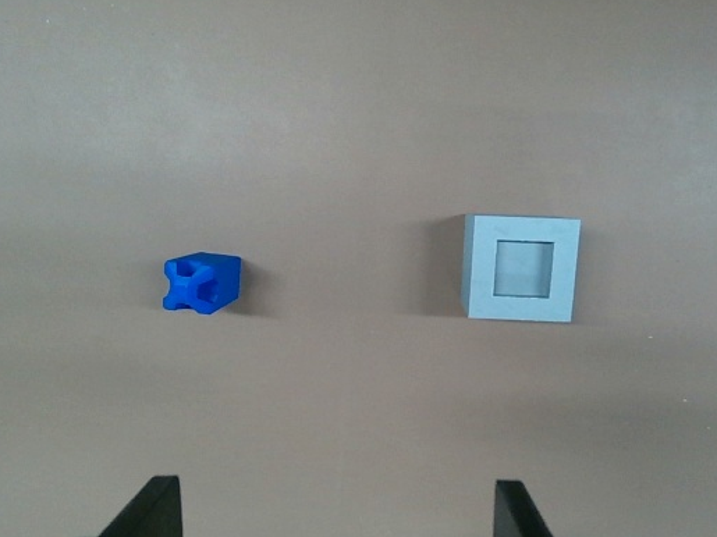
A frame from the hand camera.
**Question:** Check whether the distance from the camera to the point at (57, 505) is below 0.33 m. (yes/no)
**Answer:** no

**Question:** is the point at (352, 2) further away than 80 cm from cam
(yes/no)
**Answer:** no

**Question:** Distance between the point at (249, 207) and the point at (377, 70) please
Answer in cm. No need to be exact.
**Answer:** around 18 cm

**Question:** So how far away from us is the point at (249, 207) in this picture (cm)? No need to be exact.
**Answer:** around 55 cm

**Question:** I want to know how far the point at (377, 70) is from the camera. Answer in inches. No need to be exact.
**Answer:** around 21 in

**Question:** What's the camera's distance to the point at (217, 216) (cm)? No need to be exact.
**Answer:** around 56 cm

